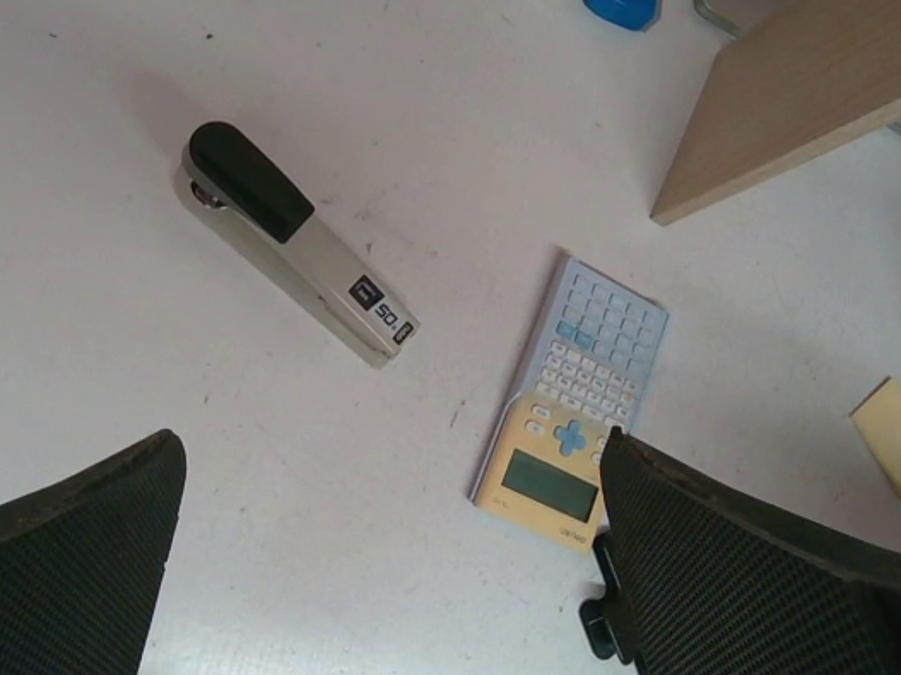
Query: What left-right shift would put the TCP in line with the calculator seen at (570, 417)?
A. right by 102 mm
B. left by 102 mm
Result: A
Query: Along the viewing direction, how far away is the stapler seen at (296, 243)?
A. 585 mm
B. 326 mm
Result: B
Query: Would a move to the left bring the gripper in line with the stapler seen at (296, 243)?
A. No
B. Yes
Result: B
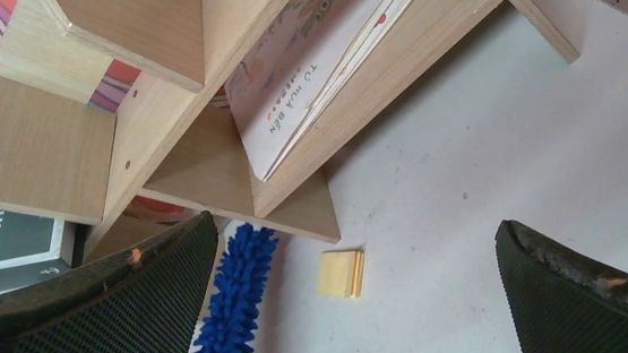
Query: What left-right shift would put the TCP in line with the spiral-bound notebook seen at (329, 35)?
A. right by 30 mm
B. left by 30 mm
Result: B
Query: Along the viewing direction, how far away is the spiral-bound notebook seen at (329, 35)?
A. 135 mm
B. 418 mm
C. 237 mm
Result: B
